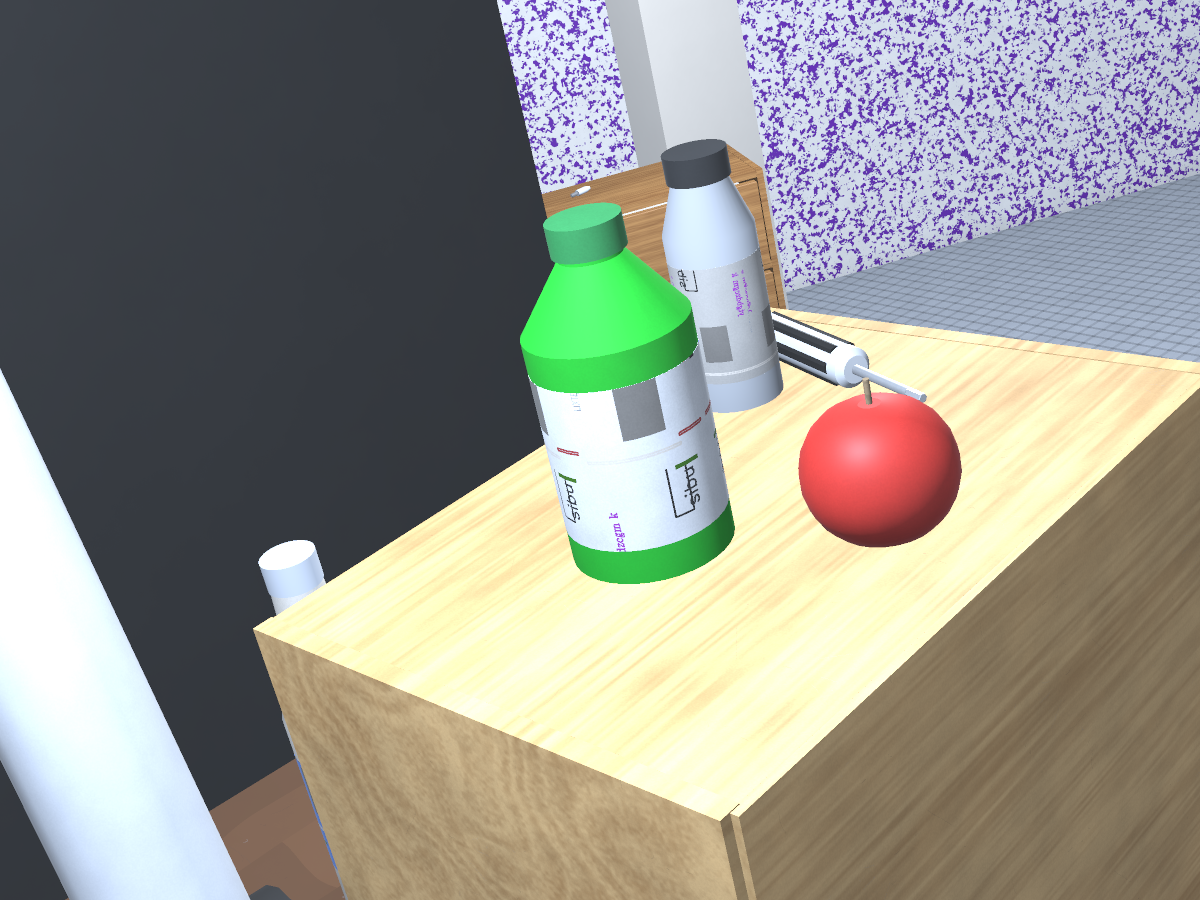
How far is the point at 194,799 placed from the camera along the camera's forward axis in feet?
2.160

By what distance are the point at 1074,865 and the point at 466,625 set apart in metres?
0.273

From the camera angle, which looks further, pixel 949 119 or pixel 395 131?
pixel 949 119

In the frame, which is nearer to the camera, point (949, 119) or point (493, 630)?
point (493, 630)

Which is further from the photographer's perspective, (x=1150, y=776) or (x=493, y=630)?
(x=1150, y=776)

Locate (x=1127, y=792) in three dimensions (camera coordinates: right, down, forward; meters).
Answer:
(0.228, 0.148, 0.706)

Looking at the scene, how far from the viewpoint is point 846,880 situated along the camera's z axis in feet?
1.818

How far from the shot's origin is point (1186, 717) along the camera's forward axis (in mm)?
739

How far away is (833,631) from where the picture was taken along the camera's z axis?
584 mm

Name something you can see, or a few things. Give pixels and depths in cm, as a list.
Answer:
- screwdriver (829, 356): 75.9 cm

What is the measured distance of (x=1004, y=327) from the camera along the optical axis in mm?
3212

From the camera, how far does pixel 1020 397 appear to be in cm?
71.9

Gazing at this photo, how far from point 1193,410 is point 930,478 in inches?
6.39

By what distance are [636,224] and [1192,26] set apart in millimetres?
2003

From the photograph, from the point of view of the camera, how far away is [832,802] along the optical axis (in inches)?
21.27

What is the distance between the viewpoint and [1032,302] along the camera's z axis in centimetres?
329.3

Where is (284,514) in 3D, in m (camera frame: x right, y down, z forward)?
(-0.243, 0.050, 1.258)

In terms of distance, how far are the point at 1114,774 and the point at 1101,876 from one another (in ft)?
0.150
